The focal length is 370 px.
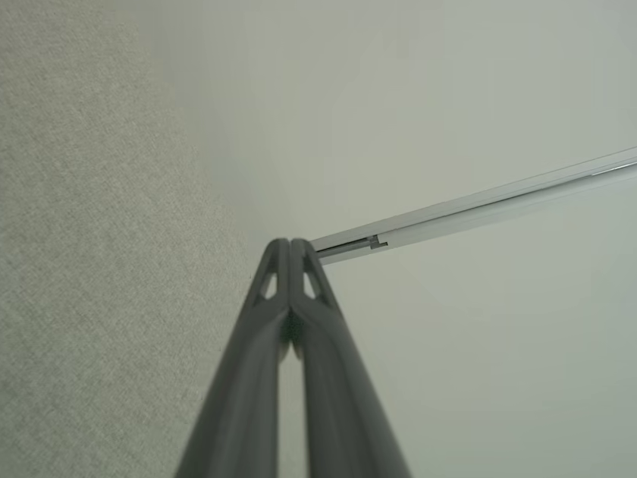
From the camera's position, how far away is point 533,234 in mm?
727

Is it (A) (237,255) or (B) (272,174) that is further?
(B) (272,174)

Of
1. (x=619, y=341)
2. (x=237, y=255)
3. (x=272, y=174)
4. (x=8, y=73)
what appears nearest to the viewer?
(x=8, y=73)

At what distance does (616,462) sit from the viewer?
885 millimetres

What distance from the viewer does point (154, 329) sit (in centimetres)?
23.4

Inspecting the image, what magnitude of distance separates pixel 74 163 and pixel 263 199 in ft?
1.76

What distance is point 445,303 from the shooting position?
0.81m

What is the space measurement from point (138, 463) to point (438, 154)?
2.070ft

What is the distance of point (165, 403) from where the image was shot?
226 mm

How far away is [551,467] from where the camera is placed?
0.90 m

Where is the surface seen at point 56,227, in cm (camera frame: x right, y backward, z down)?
(-13.8, -18.7, -0.6)

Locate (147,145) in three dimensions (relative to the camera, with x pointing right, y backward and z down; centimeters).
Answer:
(-13.5, -28.5, -7.4)

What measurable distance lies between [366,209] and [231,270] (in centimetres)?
42.6

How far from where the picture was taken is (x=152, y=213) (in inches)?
10.48

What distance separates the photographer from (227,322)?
32.0cm

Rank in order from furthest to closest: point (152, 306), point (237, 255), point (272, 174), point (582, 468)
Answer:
point (582, 468), point (272, 174), point (237, 255), point (152, 306)

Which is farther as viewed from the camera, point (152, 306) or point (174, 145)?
point (174, 145)

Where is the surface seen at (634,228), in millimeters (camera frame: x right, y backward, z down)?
(582, -701, -19)

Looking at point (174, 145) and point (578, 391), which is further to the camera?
point (578, 391)

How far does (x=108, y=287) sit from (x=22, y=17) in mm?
168

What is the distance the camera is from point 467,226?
2.411ft

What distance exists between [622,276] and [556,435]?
1.444ft

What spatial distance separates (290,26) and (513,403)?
0.96 m
